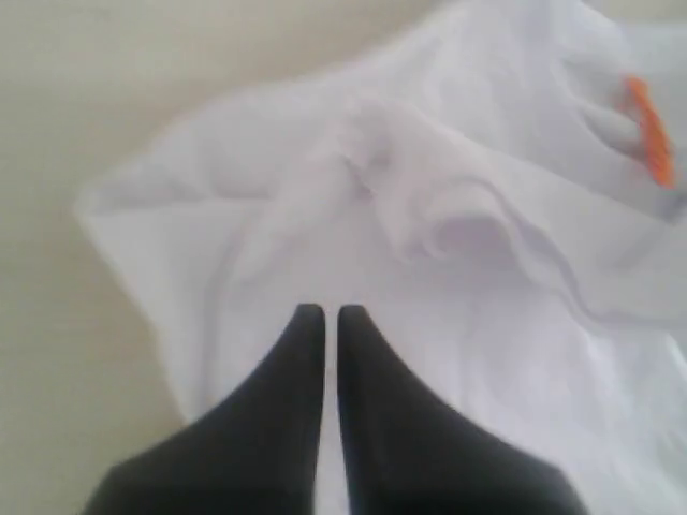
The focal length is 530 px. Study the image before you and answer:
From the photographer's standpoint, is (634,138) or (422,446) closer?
(422,446)

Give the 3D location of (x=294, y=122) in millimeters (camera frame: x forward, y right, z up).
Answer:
(180, -16, 38)

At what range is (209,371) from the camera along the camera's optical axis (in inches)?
7.07

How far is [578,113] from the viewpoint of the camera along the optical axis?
8.67 inches

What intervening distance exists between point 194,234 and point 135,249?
0.061 feet

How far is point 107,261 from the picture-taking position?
0.166 m

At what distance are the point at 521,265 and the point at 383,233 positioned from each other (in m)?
0.065

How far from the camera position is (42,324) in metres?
0.161

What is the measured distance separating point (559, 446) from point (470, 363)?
2.78 inches

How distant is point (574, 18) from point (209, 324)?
0.187 m

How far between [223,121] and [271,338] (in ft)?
0.249

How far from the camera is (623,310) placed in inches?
9.80

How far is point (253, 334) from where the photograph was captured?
0.184 metres

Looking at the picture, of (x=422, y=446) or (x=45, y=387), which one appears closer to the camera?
(x=422, y=446)

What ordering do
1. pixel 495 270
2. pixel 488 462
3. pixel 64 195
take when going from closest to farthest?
pixel 488 462
pixel 64 195
pixel 495 270

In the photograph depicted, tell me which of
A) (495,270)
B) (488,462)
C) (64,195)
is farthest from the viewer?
(495,270)

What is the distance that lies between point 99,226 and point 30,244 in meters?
0.019

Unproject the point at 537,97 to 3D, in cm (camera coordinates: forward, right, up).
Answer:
(20.8, 7.6, 5.3)

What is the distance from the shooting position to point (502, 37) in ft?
0.649

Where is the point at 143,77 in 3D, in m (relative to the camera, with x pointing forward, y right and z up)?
(0.164, -0.061, 0.048)

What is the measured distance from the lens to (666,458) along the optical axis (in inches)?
11.04

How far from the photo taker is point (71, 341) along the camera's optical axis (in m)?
0.164

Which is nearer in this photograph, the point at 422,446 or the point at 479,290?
the point at 422,446
